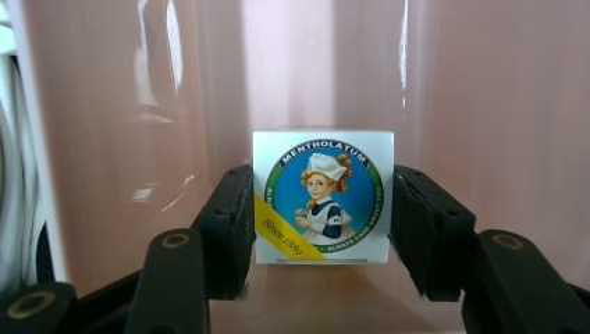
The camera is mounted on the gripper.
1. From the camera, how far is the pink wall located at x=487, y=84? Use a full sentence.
The scene depth at the pink wall located at x=487, y=84 is 195 mm.
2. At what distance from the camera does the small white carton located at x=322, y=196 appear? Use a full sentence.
The camera is separated from the small white carton located at x=322, y=196 by 95 mm.
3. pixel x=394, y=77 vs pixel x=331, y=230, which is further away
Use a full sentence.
Between pixel x=394, y=77 and pixel x=331, y=230, the one lying at greater depth is pixel x=394, y=77.
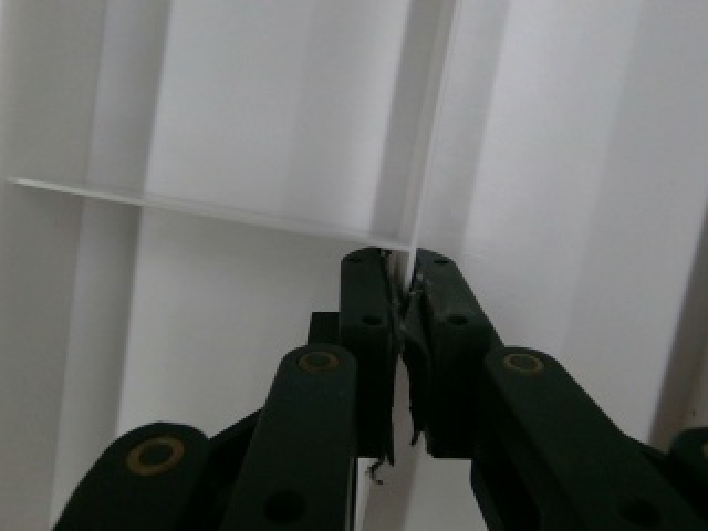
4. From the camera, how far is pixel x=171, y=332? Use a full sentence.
The scene depth at pixel x=171, y=332 is 162 mm.
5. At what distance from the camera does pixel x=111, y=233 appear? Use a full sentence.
The camera is separated from pixel x=111, y=233 by 155 mm.
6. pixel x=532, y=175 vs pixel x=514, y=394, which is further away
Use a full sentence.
Between pixel x=532, y=175 and pixel x=514, y=394, the one lying at greater depth is pixel x=532, y=175.
